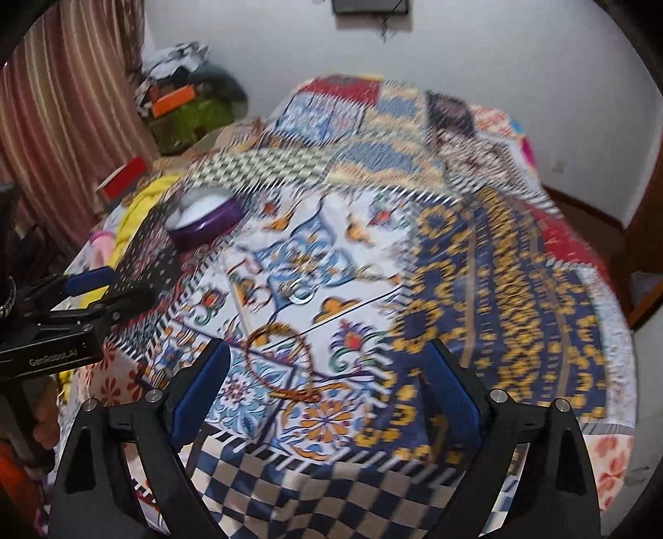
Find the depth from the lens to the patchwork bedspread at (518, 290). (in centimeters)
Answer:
About 14.6cm.
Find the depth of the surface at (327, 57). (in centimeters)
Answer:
About 109.1cm.
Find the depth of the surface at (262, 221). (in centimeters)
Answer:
About 29.9cm.
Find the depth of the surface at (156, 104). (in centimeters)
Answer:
About 103.0cm.
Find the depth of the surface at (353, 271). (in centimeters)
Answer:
About 24.2cm.
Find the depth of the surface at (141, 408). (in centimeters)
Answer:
About 5.9cm.
